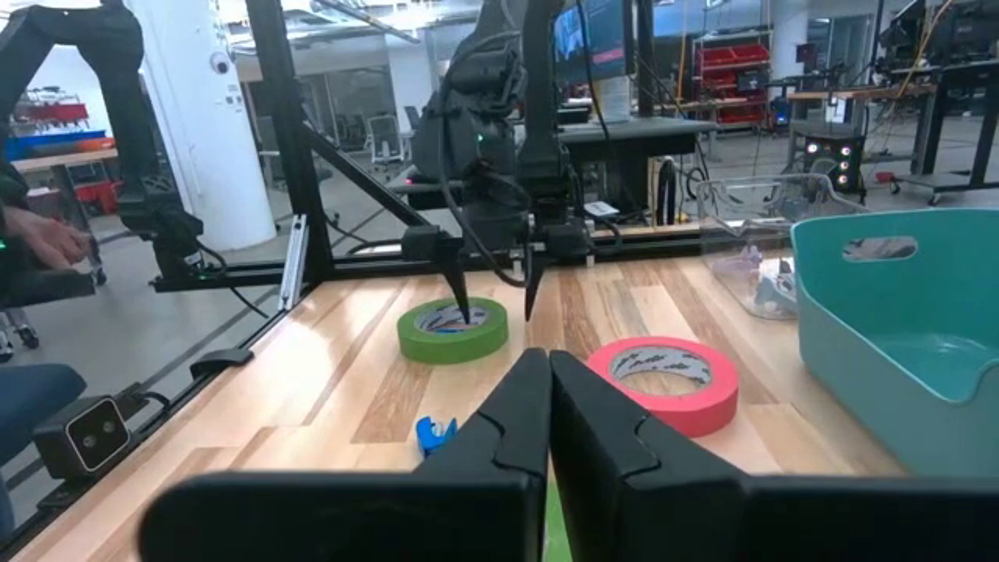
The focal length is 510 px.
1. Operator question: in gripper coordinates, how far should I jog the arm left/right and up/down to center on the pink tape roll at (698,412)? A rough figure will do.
You'd move 13 centimeters right and 16 centimeters down.
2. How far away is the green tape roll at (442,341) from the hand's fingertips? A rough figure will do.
40 centimeters away.
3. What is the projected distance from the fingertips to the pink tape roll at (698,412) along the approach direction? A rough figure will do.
It's 21 centimeters.
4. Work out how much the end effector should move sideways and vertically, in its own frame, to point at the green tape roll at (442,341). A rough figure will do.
You'd move 7 centimeters left and 18 centimeters down.
